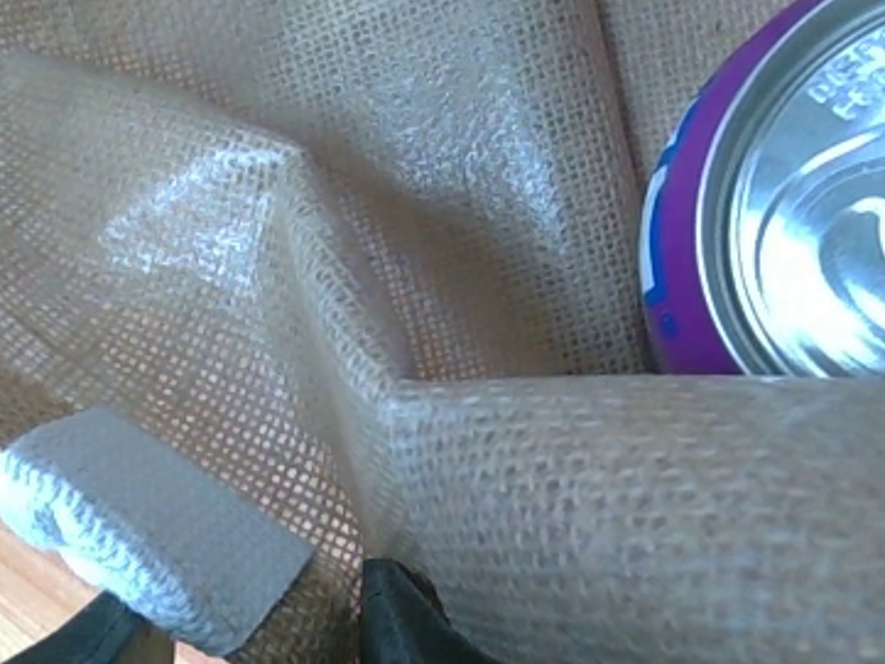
**Is the horizontal gap from the canvas bag located at column 256, row 170 to the right edge bigger than half the image width?**
yes

**Rotate the picture 90 degrees anticlockwise: which edge, top or bottom, is the canvas bag located at column 256, row 170 now closer to?**
bottom

